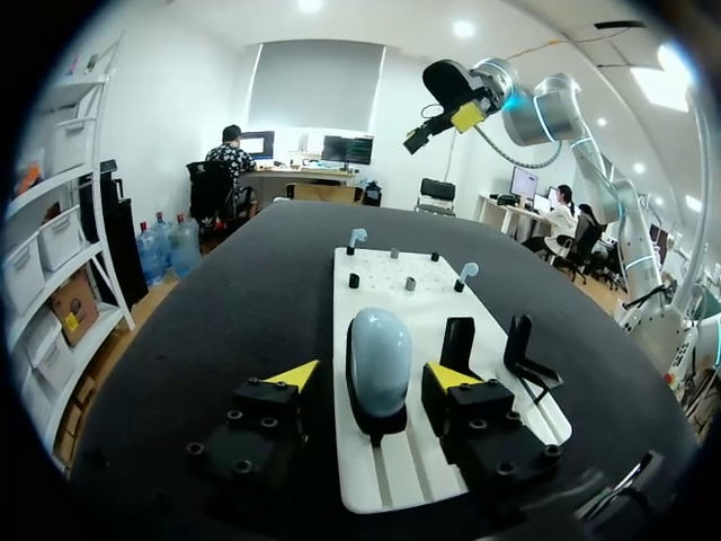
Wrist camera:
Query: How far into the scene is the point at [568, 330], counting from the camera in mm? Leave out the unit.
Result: 221
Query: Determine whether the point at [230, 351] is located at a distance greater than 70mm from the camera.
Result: Yes.
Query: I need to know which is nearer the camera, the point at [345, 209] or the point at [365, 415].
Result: point at [365, 415]
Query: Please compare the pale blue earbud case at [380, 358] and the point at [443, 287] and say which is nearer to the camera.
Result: pale blue earbud case at [380, 358]
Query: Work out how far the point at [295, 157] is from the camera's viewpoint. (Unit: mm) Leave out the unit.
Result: 2428
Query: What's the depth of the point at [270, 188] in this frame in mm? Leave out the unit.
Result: 2434
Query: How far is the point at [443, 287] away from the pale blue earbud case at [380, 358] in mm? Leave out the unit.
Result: 189
